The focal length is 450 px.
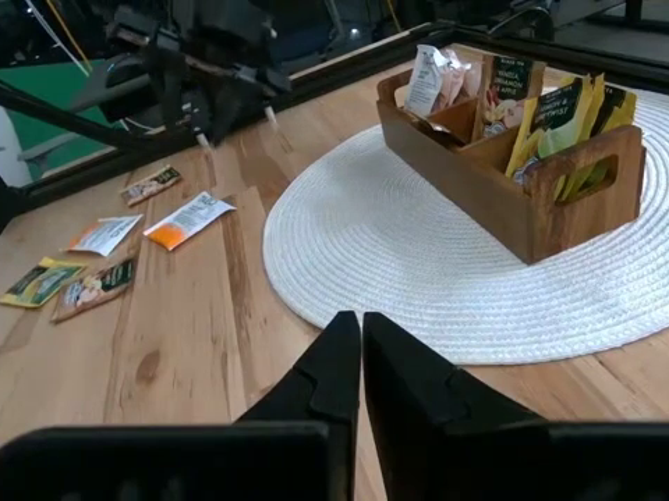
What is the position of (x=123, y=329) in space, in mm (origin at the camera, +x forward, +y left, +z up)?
(354, 167, -62)

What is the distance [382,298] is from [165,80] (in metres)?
0.300

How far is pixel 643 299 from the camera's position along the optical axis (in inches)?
9.45

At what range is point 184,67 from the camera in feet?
1.429

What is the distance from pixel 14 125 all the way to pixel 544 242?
275.3 cm

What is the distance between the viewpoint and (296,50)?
293.1 cm

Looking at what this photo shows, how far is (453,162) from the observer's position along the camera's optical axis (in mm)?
332

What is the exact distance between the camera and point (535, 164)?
25.2 cm

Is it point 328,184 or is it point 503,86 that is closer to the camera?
point 503,86

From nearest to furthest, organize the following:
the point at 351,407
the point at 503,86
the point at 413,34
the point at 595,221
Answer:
the point at 351,407, the point at 595,221, the point at 503,86, the point at 413,34

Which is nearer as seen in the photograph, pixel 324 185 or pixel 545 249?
pixel 545 249

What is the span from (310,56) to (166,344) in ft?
10.007

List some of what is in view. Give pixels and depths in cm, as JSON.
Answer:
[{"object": "wooden box", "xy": [466, 184], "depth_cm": 32.8}]

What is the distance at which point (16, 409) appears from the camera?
0.313m

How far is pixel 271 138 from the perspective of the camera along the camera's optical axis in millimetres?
598

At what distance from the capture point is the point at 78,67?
8.481ft

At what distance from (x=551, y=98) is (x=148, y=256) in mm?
363

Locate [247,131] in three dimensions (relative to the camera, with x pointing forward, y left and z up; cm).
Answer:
(65.2, 12.5, 17.1)
